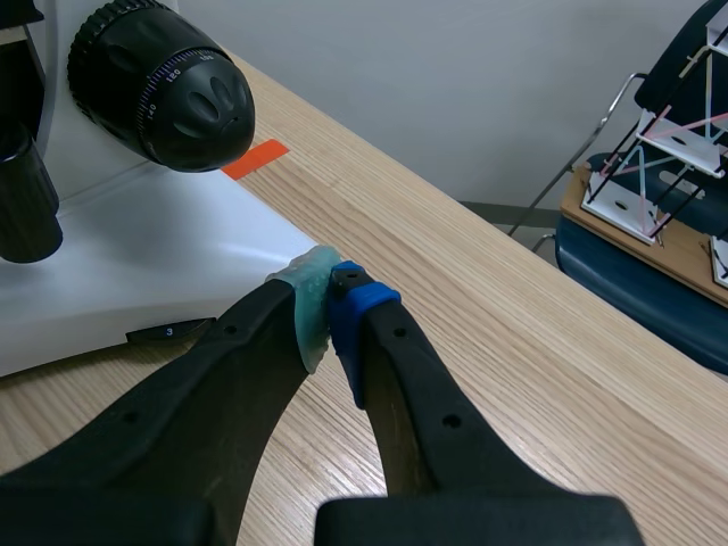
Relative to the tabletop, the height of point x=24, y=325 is 4.7cm.
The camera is 23.4cm above the tabletop.
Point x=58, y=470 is 16.8cm above the tabletop.
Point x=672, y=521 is 0.0cm above the tabletop.
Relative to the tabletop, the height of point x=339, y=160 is 0.0cm.
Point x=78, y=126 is 10.5cm above the tabletop.
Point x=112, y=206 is 6.5cm above the tabletop.
